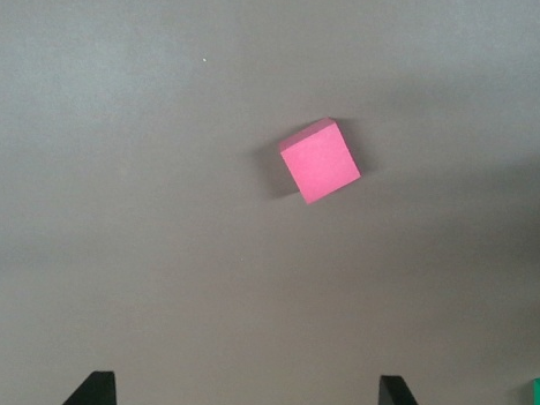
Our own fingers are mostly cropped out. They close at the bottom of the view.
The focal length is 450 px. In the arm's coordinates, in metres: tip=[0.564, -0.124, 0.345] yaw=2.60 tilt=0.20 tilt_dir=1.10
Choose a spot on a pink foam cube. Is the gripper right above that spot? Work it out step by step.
Pink foam cube: pixel (316, 156)
Spot straight below the gripper: (261, 197)
Offset right in the image: about 0.055 m
Offset up in the image: about 0.052 m
Image right, in the arm's axes = (cos(yaw), sin(yaw)) = (cos(2.60), sin(2.60)) = (-0.857, 0.516)
Image up, in the arm's axes = (-sin(yaw), cos(yaw)) = (-0.516, -0.857)
Move = offset right * image right + offset up * image up = 0.055 * (-0.857, 0.516) + 0.052 * (-0.516, -0.857) = (-0.074, -0.016) m
Goal = tip + move = (0.564, -0.124) + (-0.074, -0.016) = (0.490, -0.140) m
Distance to move = sqrt((-0.074)^2 + (-0.016)^2) = 0.076 m
Lined up (within 0.02 m)? 0.076 >= 0.02, so no
